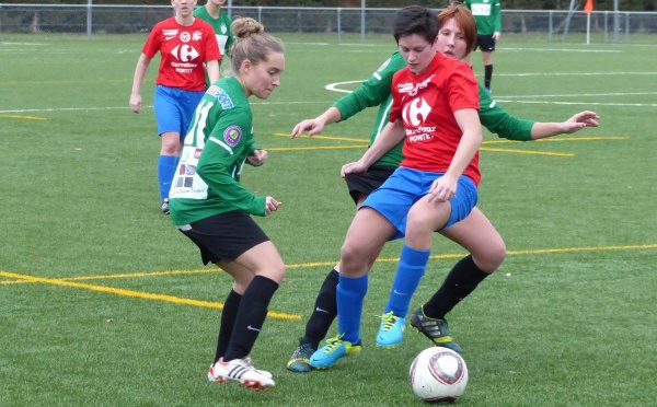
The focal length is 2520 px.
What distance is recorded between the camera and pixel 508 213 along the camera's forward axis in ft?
67.5

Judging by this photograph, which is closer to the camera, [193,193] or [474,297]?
[193,193]

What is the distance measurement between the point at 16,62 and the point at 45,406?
1911 inches

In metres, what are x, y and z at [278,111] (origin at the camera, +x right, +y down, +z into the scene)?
(-0.75, -1.39, 37.97)

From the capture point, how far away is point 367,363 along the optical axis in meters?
11.9

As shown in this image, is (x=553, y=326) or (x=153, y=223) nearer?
(x=553, y=326)

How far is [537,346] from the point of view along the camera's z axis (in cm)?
1255

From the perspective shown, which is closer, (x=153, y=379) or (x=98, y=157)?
(x=153, y=379)

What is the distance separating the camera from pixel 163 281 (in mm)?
15437

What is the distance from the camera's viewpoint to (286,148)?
2955cm

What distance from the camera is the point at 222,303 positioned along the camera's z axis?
560 inches

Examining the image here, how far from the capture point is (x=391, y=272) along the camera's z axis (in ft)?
52.9

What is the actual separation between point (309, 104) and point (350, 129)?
6212 millimetres

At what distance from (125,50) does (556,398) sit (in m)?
60.5

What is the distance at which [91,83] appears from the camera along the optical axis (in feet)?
156

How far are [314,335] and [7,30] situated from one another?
219 feet

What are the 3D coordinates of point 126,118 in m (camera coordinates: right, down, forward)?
(-2.84, -1.19, 35.44)

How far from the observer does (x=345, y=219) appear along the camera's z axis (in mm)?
20109

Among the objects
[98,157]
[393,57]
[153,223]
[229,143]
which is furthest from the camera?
[98,157]

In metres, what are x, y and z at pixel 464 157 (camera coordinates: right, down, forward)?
(0.59, -0.20, 10.95)

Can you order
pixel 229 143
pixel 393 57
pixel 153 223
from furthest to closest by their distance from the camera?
pixel 153 223, pixel 393 57, pixel 229 143

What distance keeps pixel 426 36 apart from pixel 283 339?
89.2 inches

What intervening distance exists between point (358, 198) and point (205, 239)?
6.91ft
